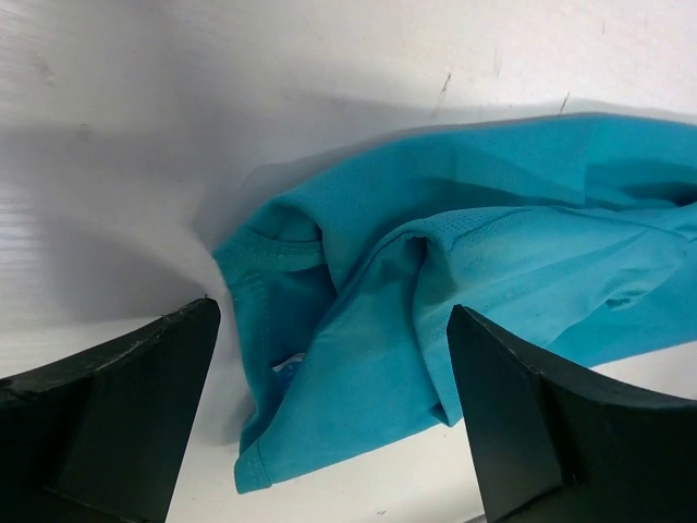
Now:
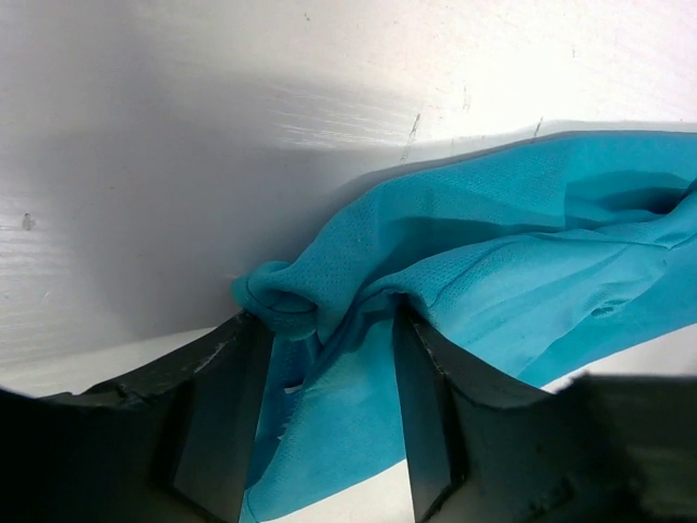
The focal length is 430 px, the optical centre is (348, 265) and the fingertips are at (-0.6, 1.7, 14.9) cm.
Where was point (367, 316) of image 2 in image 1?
[385, 263]
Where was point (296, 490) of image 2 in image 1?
[305, 443]
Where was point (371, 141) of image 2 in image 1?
[402, 94]
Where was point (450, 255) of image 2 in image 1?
[470, 211]
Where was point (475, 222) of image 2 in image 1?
[497, 190]
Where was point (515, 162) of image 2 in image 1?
[539, 133]
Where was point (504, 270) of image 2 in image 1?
[523, 234]
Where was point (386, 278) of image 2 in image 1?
[404, 225]
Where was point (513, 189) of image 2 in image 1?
[537, 157]
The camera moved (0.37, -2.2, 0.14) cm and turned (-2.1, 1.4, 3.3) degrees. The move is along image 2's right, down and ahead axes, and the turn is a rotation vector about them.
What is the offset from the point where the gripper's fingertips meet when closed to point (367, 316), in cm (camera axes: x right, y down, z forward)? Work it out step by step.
In image 1: (385, 263)
Lens distortion: small
Corrected for the turn = (385, 263) rotated by (2.1, -1.4, -3.3) degrees = (374, 245)
Disparity in y = 245 - 316 = -71 px
Pixels from centre = 245 - 265 = -20 px
Depth = (focal length · move down - pixels from centre · move ahead) / disparity = (430 · (-2.2) - (-20) · 0.14) / (-71) = (-946 - (-2.8)) / (-71) = -943.2 / (-71) = 13.3 cm
Right of the camera = (x - centre x) · depth / focal length = (367 - 348) · 13.3 / 430 = 0.6 cm
Down from the camera = (y - centre y) · depth / focal length = (316 - 265) · 13.3 / 430 = 1.6 cm
Offset = (right, down, depth) - fingertips = (0.6, 1.6, 13.3) - (-0.6, 1.7, 14.9) = (1.2, -0.1, -1.6) cm
Would the fingertips close on that exact spot? maybe
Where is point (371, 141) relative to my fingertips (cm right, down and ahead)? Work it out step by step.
In image 1: (402, 94)
Lens distortion: small
Corrected for the turn = (402, 94) rotated by (2.1, -1.4, -3.3) degrees = (382, 73)
Disparity in y = 73 - 141 = -68 px
Pixels from centre = 73 - 265 = -192 px
Depth = (focal length · move down - pixels from centre · move ahead) / disparity = (430 · (-2.2) - (-192) · 0.14) / (-68) = (-946 - (-26.88)) / (-68) = -919.12 / (-68) = 13.5 cm
Right of the camera = (x - centre x) · depth / focal length = (371 - 348) · 13.5 / 430 = 0.7 cm
Down from the camera = (y - centre y) · depth / focal length = (141 - 265) · 13.5 / 430 = -3.9 cm
Offset = (right, down, depth) - fingertips = (0.7, -3.9, 13.5) - (-0.6, 1.7, 14.9) = (1.3, -5.6, -1.4) cm
Would the fingertips close on that exact spot? no
